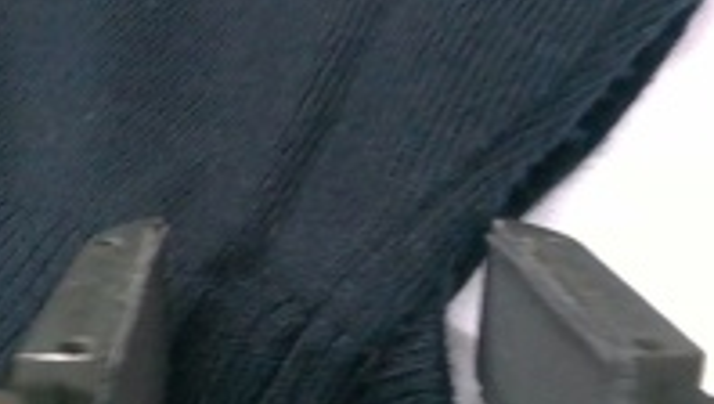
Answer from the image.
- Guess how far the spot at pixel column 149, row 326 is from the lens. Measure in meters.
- 0.085 m
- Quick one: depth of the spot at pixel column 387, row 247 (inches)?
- 4.4 in
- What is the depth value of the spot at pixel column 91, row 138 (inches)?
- 5.8 in
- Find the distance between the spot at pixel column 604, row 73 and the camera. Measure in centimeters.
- 13.0 cm
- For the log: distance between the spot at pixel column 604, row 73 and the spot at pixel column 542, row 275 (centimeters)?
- 5.6 cm
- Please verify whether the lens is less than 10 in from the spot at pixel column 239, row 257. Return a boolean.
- true
